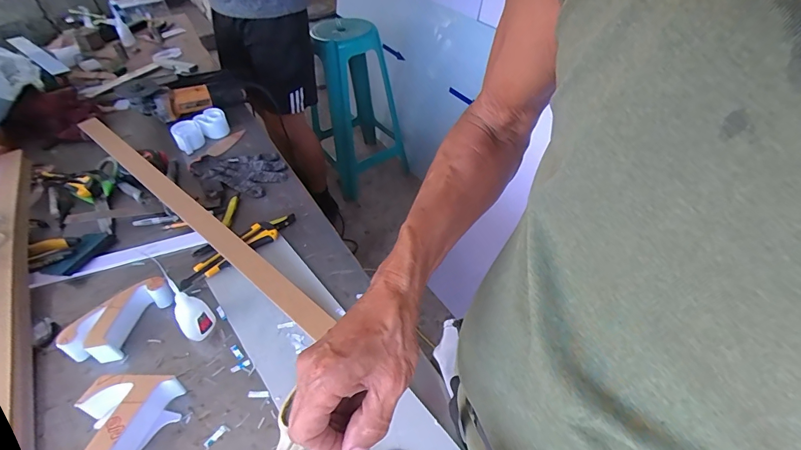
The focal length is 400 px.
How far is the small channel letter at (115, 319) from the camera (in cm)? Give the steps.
Edge pixels: (70, 357), (172, 291)
Actual size: about 17.2 cm
Size in pixels = sqrt((172 - 70)^2 + (357 - 291)^2) = 121 px
Depth = focal length * actual size / size in pixels = 400 * 17.2 / 121 = 56.9 cm
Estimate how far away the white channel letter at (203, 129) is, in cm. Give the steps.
Edge pixels: (175, 142), (225, 116)
Actual size: about 13.0 cm
Size in pixels = sqrt((225 - 175)^2 + (142 - 116)^2) = 56 px
Depth = focal length * actual size / size in pixels = 400 * 13.0 / 56 = 92.9 cm
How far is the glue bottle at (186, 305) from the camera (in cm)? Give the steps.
Edge pixels: (151, 258), (209, 333)
Actual size: about 12.6 cm
Size in pixels = sqrt((209 - 151)^2 + (333 - 258)^2) = 95 px
Depth = focal length * actual size / size in pixels = 400 * 12.6 / 95 = 53.1 cm
